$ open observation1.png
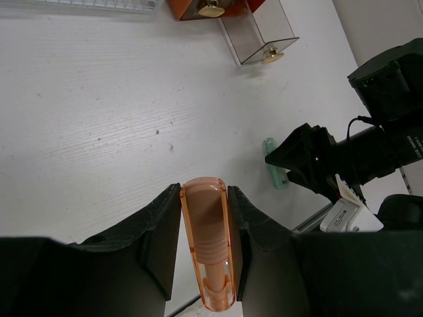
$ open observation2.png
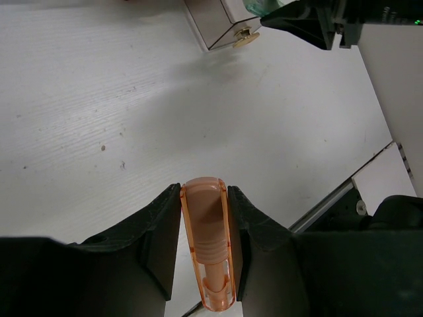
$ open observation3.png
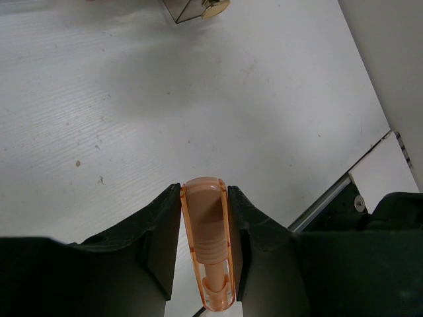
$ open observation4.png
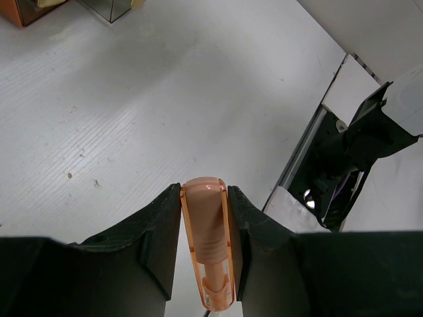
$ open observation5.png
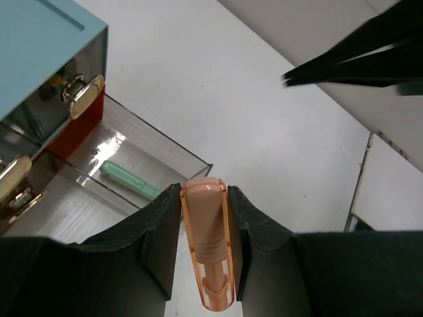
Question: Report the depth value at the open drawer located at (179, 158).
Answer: 33.4 cm.

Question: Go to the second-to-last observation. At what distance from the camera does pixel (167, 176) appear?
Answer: 31.3 cm.

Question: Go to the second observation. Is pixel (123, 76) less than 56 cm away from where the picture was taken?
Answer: Yes.

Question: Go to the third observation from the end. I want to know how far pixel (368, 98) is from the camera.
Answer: 52.7 cm.

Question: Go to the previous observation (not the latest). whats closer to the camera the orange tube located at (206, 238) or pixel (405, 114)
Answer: The orange tube located at (206, 238).

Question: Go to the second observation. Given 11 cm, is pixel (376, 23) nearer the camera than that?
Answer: No.

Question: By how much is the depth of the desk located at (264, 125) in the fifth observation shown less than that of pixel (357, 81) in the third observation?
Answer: 10.8 cm.

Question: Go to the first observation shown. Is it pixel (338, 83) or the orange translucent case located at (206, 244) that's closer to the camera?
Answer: The orange translucent case located at (206, 244).

